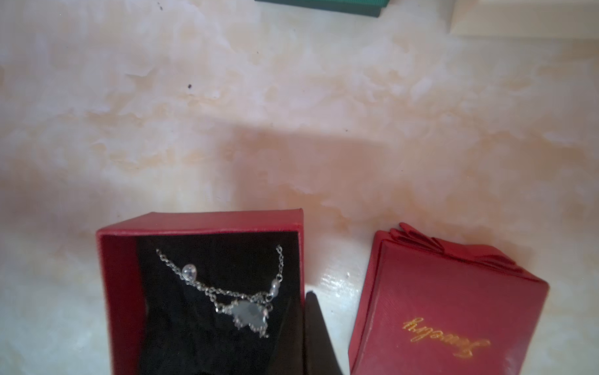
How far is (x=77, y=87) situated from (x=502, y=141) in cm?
30.1

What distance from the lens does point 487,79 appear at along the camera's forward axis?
0.419 ft

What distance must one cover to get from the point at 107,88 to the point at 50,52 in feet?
0.194

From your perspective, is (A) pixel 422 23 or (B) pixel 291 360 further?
(A) pixel 422 23

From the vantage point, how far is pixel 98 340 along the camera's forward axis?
0.192m

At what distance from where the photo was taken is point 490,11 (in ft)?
0.348

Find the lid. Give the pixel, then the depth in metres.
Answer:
(442, 319), 0.126 metres

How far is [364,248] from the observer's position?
0.149 m

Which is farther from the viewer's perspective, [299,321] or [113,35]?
[113,35]

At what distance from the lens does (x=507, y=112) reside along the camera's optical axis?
0.128m

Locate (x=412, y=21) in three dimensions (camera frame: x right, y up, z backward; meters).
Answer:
(0.068, 0.093, -0.131)

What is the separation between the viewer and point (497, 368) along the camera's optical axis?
0.124 m

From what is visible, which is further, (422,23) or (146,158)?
(146,158)

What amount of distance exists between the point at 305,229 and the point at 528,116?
14.7 centimetres

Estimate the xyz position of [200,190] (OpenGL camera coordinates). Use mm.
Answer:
(-73, -2, -163)

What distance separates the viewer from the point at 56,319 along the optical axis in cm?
19.8

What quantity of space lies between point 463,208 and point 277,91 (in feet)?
0.451

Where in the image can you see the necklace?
[247,309]

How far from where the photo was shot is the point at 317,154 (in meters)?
0.147
